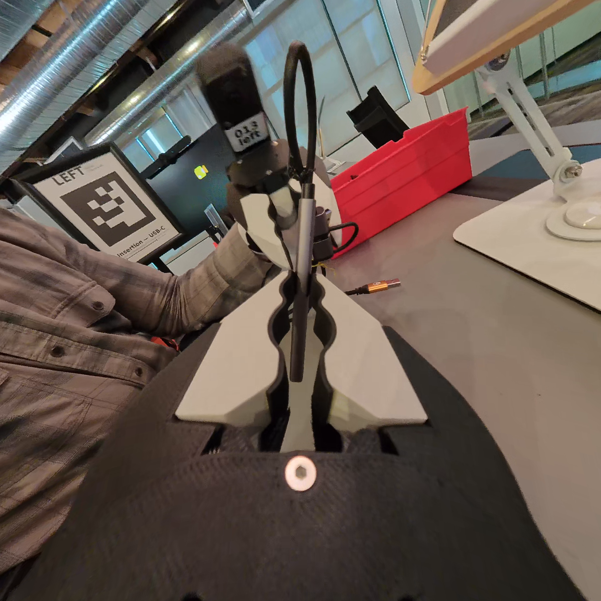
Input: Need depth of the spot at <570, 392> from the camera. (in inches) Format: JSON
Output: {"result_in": 5.1}
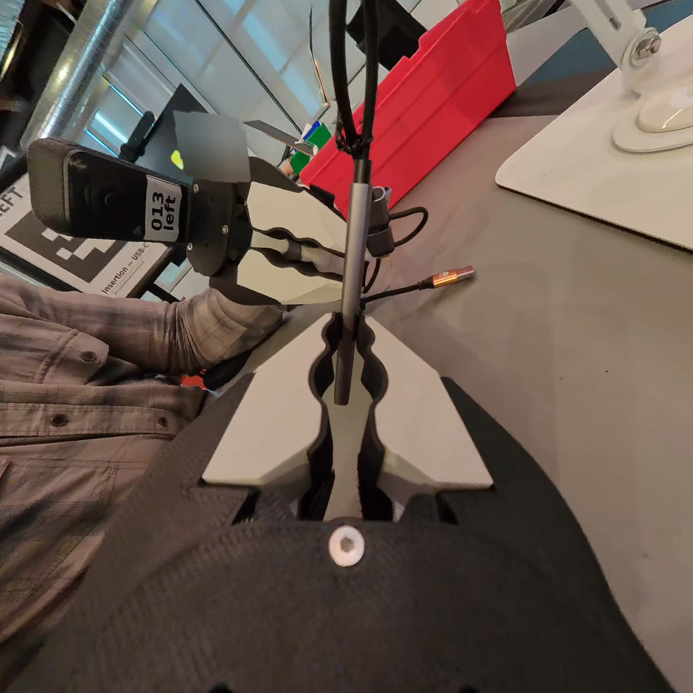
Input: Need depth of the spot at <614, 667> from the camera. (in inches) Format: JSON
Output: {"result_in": 1.5}
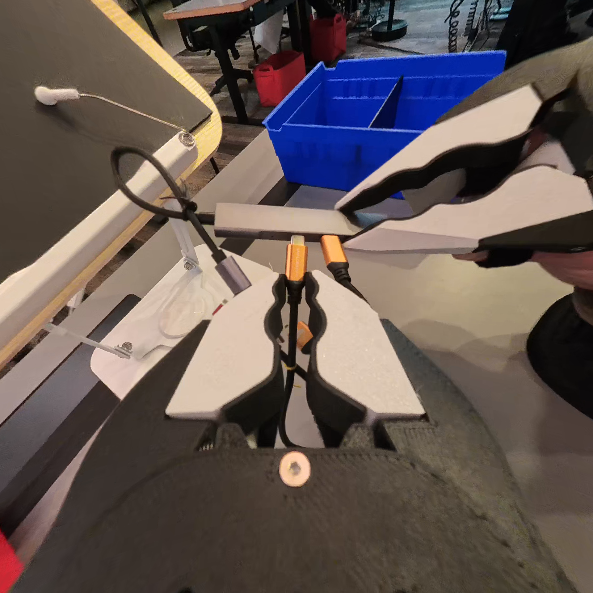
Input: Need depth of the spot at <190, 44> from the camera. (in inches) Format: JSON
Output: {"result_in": 89.2}
